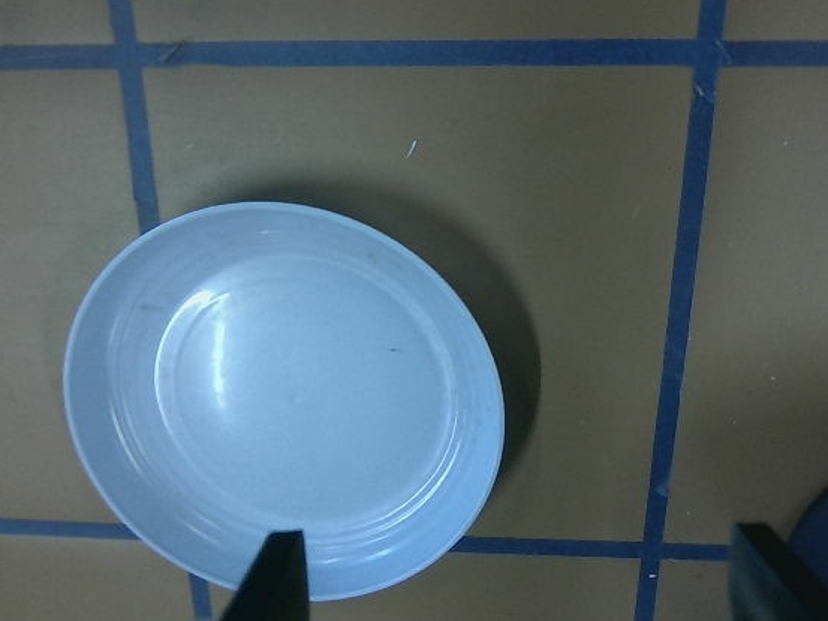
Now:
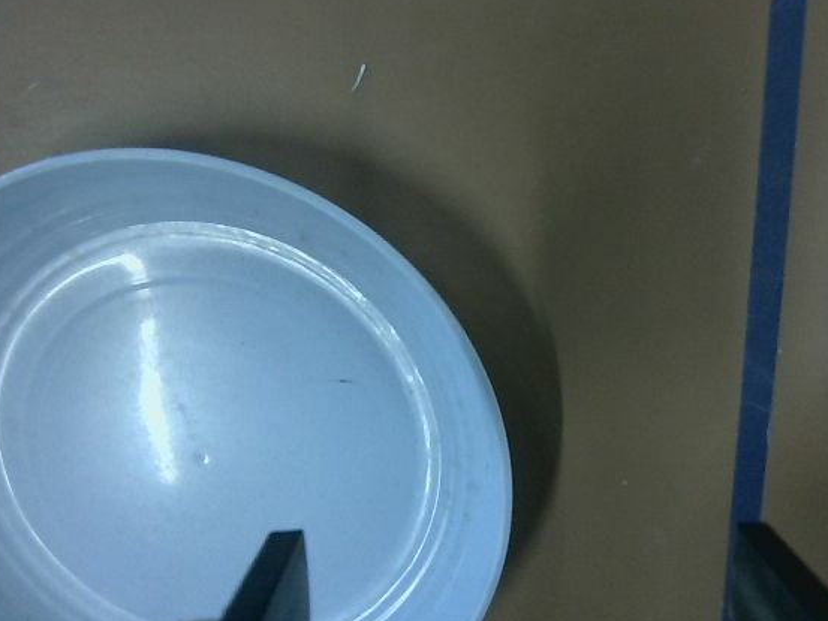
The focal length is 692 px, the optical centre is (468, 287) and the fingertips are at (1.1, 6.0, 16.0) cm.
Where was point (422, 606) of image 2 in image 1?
[443, 500]
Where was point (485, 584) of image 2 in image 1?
[484, 486]
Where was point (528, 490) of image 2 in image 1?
[516, 425]
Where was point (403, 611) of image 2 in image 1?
[429, 503]
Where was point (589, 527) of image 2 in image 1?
[557, 450]
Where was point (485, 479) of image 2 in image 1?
[487, 417]
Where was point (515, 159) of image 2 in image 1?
[515, 206]
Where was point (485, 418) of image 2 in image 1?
[488, 378]
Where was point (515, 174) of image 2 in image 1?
[514, 216]
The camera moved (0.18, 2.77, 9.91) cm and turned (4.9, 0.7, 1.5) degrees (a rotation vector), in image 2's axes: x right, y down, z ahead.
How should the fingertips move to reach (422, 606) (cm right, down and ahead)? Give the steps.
In image 1: (443, 500)
Lens distortion: small
Without the rotation = (443, 500) rotated by (-4.9, -0.7, -1.5) degrees = (440, 568)
Disparity in y = 568 - 606 = -38 px
Pixels from centre = 568 - 287 = 281 px
Depth = (focal length * move down - pixels from centre * move ahead) / disparity = (692 * 2.77 - 281 * 9.91) / (-38) = (1916.84 - 2784.71) / (-38) = -867.87 / (-38) = 22.8 cm
Right of the camera = (x - centre x) * depth / focal length = (422 - 468) * 22.8 / 692 = -1.5 cm
Down from the camera = (y - centre y) * depth / focal length = (606 - 287) * 22.8 / 692 = 10.5 cm
From the fingertips = (right, down, depth) - fingertips = (-1.5, 10.5, 22.8) - (1.1, 6.0, 16.0) = (-2.6, 4.5, 6.8) cm
Between the fingers? no
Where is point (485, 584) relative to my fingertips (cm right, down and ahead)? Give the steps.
In image 1: (484, 486)
Lens distortion: small
Without the rotation = (484, 486) rotated by (-4.9, -0.7, -1.5) degrees = (482, 551)
Disparity in y = 551 - 584 = -33 px
Pixels from centre = 551 - 287 = 264 px
Depth = (focal length * move down - pixels from centre * move ahead) / disparity = (692 * 2.77 - 264 * 9.91) / (-33) = (1916.84 - 2616.24) / (-33) = -699.4 / (-33) = 21.2 cm
Right of the camera = (x - centre x) * depth / focal length = (485 - 468) * 21.2 / 692 = 0.5 cm
Down from the camera = (y - centre y) * depth / focal length = (584 - 287) * 21.2 / 692 = 9.1 cm
From the fingertips = (right, down, depth) - fingertips = (0.5, 9.1, 21.2) - (1.1, 6.0, 16.0) = (-0.6, 3.1, 5.2) cm
Between the fingers? no
